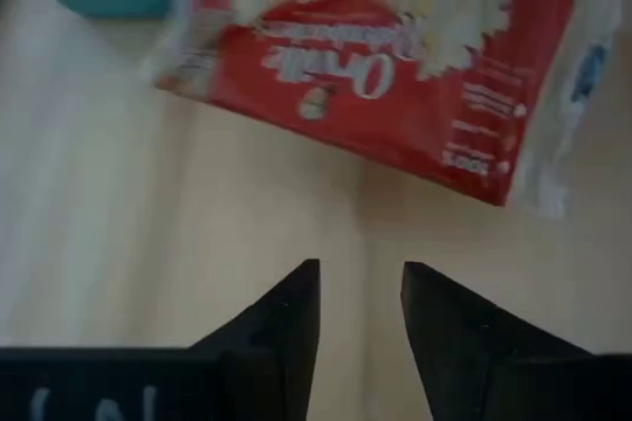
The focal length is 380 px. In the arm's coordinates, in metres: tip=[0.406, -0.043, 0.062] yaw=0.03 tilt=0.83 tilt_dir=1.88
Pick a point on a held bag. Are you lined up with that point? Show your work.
Held bag: pixel (389, 70)
Going straight down, the gripper lands at: (398, 317)
Error right in the image ≈ 0.012 m (measured in the arm's xy plane; from this camera angle, the point appears left of the landing spot)
Error up in the image ≈ 0.068 m
Image right, in the arm's axes = (cos(yaw), sin(yaw)) = (cos(0.03), sin(0.03)) = (1.000, 0.030)
Image up, in the arm's axes = (-sin(yaw), cos(yaw)) = (-0.030, 1.000)
Move = error right * image right + error up * image up = 0.012 * (1.000, 0.030) + 0.068 * (-0.030, 1.000) = (0.010, 0.068) m
Goal = tip + move = (0.406, -0.043) + (0.010, 0.068) = (0.416, 0.025) m
Length of the move = sqrt(0.010^2 + 0.068^2) = 0.069 m
Lined up (within 0.02 m)? 0.069 >= 0.02, so no
